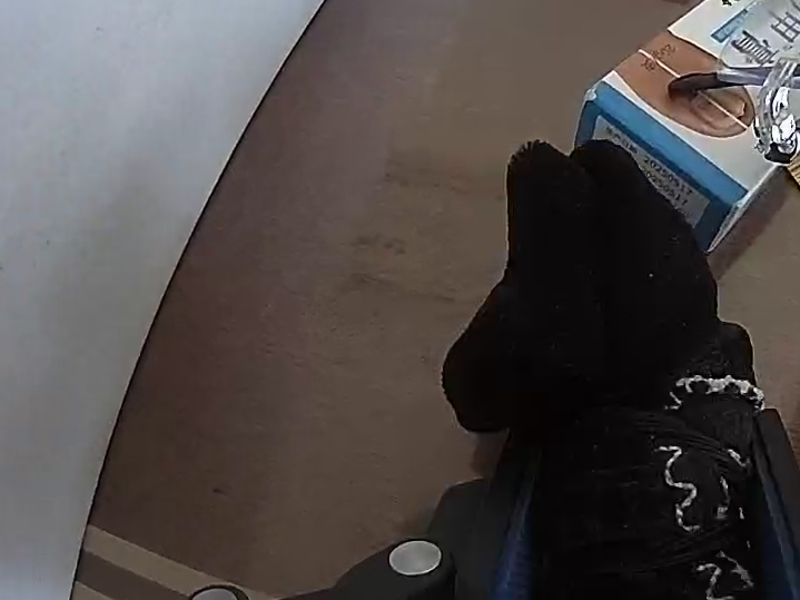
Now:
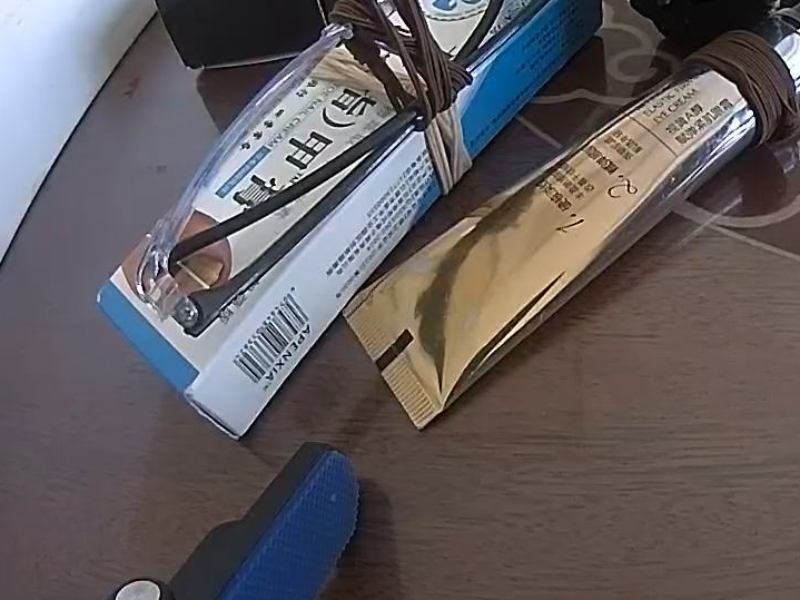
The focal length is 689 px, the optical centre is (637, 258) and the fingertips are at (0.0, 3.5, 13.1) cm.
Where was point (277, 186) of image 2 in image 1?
[774, 49]
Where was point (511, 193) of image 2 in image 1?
out of view
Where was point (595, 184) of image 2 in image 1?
out of view
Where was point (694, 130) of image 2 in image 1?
out of view
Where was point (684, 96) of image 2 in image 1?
out of view
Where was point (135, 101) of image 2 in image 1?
out of view
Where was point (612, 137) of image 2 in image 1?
out of view
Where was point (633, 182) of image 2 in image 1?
out of view
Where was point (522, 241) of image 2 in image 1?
out of view
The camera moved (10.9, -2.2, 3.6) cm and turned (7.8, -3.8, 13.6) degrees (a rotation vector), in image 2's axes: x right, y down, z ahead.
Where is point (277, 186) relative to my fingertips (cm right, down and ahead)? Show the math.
In image 1: (774, 49)
Lens distortion: too large to triangulate
Depth by eye ≈ 12.5 cm
Right of the camera ≈ -7.3 cm
Down from the camera ≈ -1.5 cm
Offset = (right, down, depth) - fingertips = (-7.3, -1.5, 12.5) - (0.0, 3.5, 13.1) = (-7.3, -5.0, -0.6) cm
Would closing now pinch that exact spot? no
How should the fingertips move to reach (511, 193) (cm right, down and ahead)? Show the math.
In image 1: out of view, so can't triangulate
Depth by eye ≈ 14.2 cm
Right of the camera = (x - centre x) · depth / focal length = (511 - 637) · 14.2 / 689 = -2.6 cm
Down from the camera = (y - centre y) · depth / focal length = (193 - 258) · 14.2 / 689 = -1.3 cm
Offset = (right, down, depth) - fingertips = (-2.6, -1.3, 14.2) - (0.0, 3.5, 13.1) = (-2.6, -4.8, 1.1) cm
Would closing now pinch that exact spot? no
